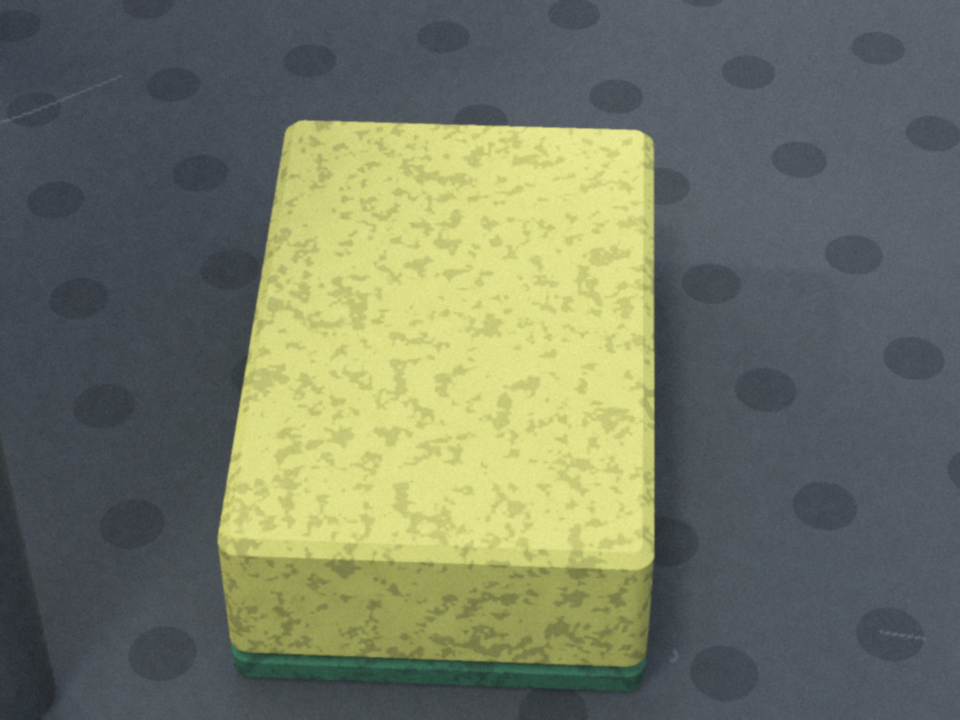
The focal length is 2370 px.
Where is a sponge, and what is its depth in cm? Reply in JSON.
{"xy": [449, 411], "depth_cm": 40.8}
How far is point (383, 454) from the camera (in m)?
0.401
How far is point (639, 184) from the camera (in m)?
0.449
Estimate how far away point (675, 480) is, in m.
0.444
